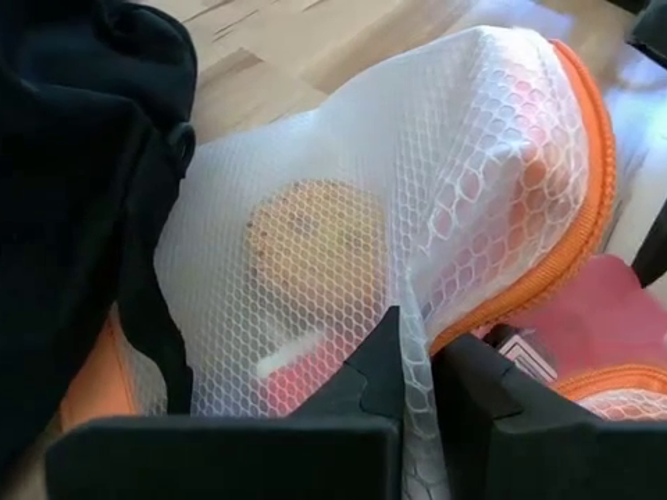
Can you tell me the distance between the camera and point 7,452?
14.8 centimetres

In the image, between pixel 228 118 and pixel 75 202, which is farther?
pixel 228 118

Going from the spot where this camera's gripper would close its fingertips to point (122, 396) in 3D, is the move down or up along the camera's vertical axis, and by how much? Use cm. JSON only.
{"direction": "down", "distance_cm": 3.2}

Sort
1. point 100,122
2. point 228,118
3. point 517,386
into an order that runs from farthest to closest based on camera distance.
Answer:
point 228,118 → point 100,122 → point 517,386

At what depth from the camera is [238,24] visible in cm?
30.7

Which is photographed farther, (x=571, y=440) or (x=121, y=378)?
(x=121, y=378)

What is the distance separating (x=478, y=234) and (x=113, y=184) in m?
0.132

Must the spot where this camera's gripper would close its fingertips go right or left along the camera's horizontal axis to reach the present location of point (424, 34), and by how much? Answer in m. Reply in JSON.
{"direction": "right", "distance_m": 0.051}

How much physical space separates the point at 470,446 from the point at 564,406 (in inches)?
0.56

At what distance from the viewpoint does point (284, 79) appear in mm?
285

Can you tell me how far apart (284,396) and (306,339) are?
0.069 ft

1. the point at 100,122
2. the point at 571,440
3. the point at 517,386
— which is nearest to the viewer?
the point at 571,440

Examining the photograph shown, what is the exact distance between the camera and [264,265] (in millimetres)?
181

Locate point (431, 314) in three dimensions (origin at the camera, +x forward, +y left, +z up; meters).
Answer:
(0.088, -0.019, -0.013)

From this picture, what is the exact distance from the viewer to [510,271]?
0.084 meters

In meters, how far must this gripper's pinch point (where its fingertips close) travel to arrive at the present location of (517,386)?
0.045

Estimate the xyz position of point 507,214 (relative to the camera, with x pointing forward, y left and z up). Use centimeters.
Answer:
(8.2, -3.2, 0.7)

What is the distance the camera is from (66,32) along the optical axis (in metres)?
0.185

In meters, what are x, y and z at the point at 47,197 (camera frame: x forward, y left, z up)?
(0.158, 0.097, 0.018)

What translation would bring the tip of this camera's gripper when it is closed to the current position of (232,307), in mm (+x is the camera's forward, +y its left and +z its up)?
(69, 56, -2)

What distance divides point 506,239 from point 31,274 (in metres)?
0.155

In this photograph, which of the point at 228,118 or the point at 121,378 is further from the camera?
the point at 228,118

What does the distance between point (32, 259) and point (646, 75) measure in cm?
41.9

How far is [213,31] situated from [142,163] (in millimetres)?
177

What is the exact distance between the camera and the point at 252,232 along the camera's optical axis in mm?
191

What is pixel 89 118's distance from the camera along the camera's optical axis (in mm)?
150

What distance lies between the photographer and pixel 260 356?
0.543 feet
